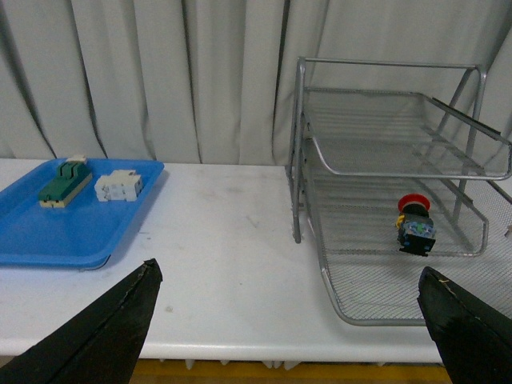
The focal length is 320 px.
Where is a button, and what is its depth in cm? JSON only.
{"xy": [416, 228], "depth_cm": 36.5}
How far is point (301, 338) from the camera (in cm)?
36.6
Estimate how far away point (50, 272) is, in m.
0.445
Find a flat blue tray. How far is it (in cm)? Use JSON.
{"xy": [73, 225], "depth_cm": 54.0}
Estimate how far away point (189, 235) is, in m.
0.524
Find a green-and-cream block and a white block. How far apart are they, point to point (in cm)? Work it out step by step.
Green-and-cream block: pixel (65, 184), depth ≈ 60.0 cm
White block: pixel (118, 186), depth ≈ 58.2 cm
Offset in the image plane ≈ 11.0 cm
Depth offset = 60.0 - 58.2 = 1.8 cm
Total distance = √(offset in the image plane² + depth offset²) = √(11.0² + 1.8²) = 11.1 cm
